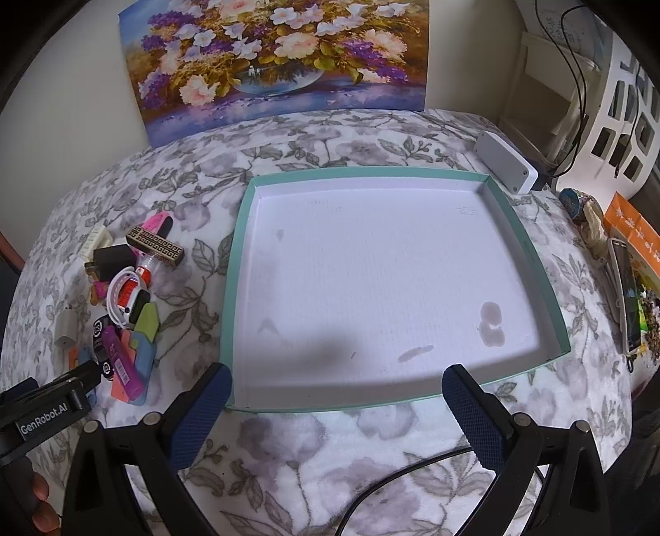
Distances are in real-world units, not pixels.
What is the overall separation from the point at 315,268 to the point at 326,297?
3.0cm

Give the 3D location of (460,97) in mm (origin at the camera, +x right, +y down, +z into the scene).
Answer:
(294, -451, 408)

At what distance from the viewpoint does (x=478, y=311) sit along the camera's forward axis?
20.2 centimetres

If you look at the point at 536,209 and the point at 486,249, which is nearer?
the point at 486,249

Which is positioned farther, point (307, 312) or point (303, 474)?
point (307, 312)

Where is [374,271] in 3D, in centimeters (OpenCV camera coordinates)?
(3.5, -1.7, 22.3)

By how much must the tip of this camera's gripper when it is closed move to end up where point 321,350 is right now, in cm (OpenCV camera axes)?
(-1.1, 1.0, 6.3)

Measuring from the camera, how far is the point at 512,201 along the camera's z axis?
276mm

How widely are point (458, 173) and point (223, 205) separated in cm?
28.8

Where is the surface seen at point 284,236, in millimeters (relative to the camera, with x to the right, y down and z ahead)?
(-49, -53, 245)

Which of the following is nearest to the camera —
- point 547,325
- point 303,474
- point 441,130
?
point 303,474

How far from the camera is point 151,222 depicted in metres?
0.260

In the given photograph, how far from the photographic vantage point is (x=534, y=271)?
0.202 meters

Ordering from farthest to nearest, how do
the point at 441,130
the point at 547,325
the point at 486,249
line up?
the point at 441,130 > the point at 486,249 > the point at 547,325

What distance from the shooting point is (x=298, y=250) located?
237mm

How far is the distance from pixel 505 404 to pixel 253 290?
24.4 centimetres

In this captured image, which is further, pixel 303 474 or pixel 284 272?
pixel 284 272

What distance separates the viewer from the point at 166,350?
19.5 cm

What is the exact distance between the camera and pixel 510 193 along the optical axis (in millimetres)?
284

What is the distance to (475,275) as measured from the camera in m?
0.220

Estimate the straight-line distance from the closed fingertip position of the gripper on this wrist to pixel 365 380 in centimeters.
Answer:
6.4

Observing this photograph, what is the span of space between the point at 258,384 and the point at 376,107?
1.627 feet

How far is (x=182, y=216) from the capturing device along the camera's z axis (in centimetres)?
27.4

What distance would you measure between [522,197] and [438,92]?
0.332 m

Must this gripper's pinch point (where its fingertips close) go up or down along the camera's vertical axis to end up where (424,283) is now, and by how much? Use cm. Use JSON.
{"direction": "up", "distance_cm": 4.3}

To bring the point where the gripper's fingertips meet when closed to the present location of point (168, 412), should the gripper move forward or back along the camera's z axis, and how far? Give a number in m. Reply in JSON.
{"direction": "back", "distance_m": 0.064}

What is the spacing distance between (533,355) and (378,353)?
154 millimetres
